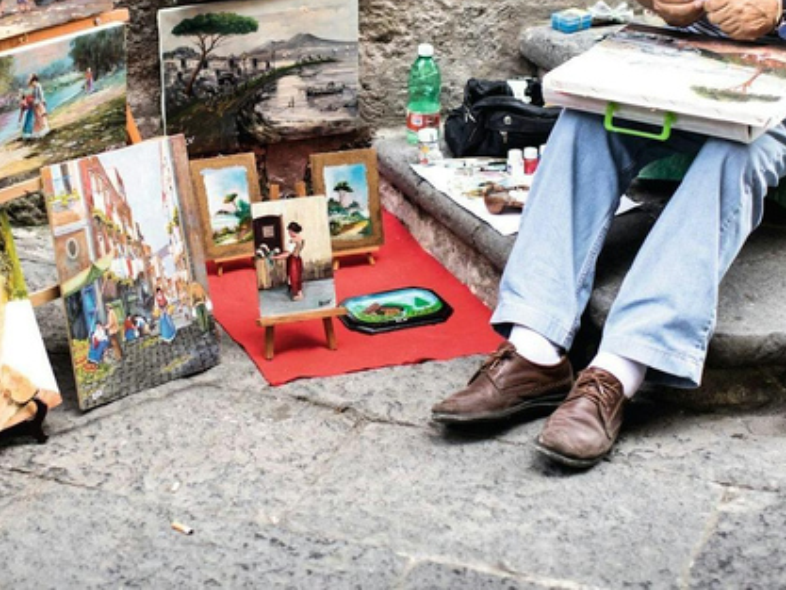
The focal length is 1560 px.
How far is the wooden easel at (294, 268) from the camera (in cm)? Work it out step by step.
Opposite edges: (256, 202), (271, 359)
Real size ≈ 33.7 cm
Size in pixels = √((271 − 256)² + (359 − 202)²) = 158 px
Distance = focal length × real size / size in pixels = 1560 × 33.7 / 158 = 332.7 cm
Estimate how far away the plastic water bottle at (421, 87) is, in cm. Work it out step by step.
Opposite edges: (417, 45), (417, 141)
Real size ≈ 25.1 cm
Size in pixels = 141 − 45 = 96 px
Distance = focal length × real size / size in pixels = 1560 × 25.1 / 96 = 407.9 cm
